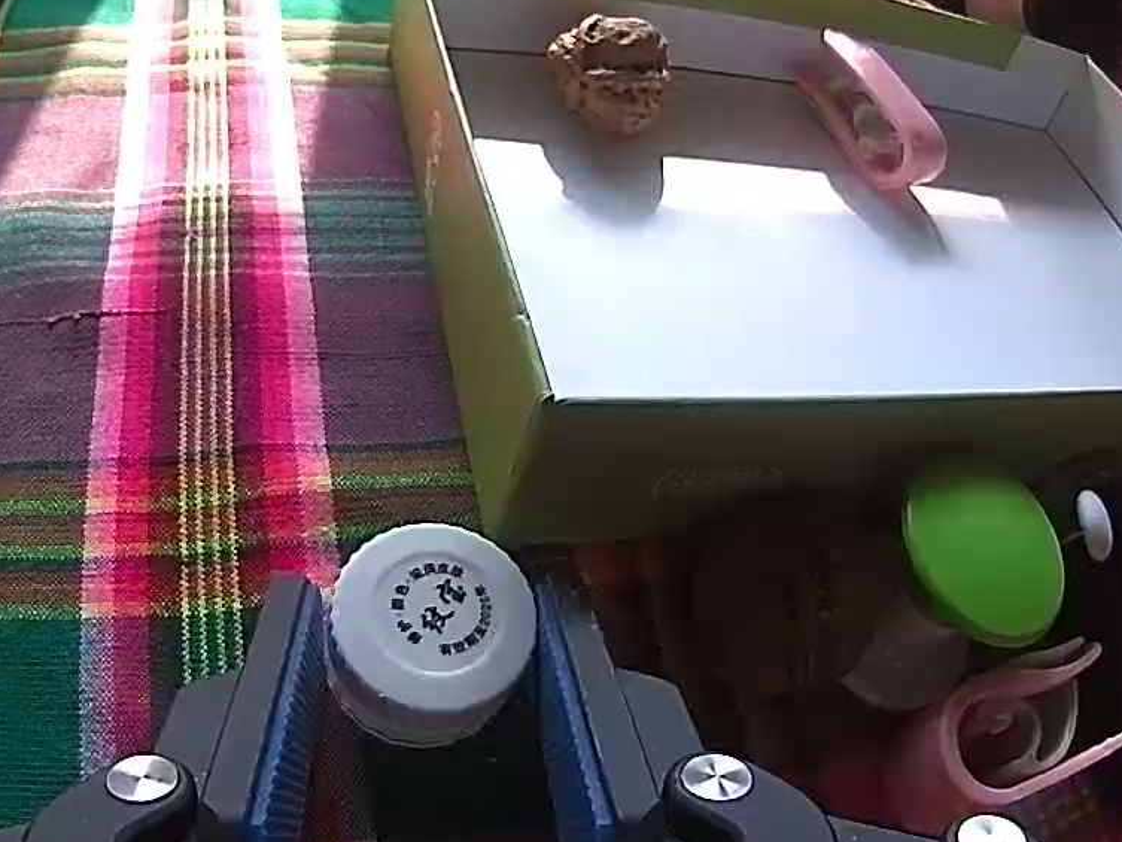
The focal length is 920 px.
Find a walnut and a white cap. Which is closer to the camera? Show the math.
Walnut: pixel (611, 66), depth ≈ 20.0 cm
White cap: pixel (428, 657), depth ≈ 10.9 cm
Comparison: 10.9 < 20.0
Closer to the camera: white cap
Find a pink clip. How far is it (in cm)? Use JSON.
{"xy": [884, 125], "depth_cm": 22.0}
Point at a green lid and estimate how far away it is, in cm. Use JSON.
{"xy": [984, 550], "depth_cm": 11.6}
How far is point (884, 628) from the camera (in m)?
0.124
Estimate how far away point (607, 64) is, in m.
0.200
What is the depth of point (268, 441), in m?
0.148
